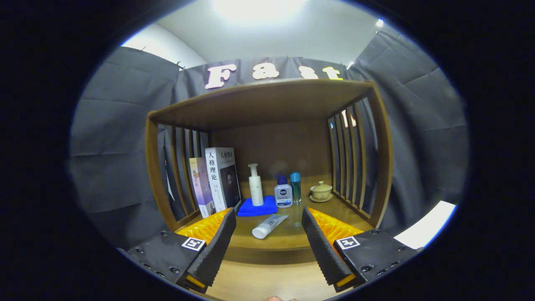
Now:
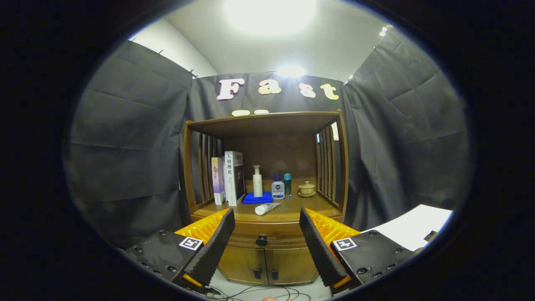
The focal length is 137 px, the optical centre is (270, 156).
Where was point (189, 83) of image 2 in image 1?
[175, 75]
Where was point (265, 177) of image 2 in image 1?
[266, 178]
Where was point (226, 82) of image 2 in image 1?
[216, 70]
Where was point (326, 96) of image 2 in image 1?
[329, 79]
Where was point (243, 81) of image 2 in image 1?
[235, 67]
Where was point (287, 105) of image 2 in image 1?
hidden
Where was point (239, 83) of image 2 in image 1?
[230, 69]
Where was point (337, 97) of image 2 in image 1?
[342, 80]
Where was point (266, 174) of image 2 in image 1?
[267, 173]
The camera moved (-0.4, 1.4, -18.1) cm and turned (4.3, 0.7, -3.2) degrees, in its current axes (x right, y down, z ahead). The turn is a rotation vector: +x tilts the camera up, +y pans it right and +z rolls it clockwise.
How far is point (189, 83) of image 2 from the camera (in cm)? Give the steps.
Same point in image 1: (175, 75)
Lens distortion: too large to triangulate
Depth by eye ~ 111.6 cm
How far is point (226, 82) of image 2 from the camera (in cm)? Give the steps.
Same point in image 1: (216, 70)
Lens distortion: too large to triangulate
Depth by eye ~ 126.1 cm
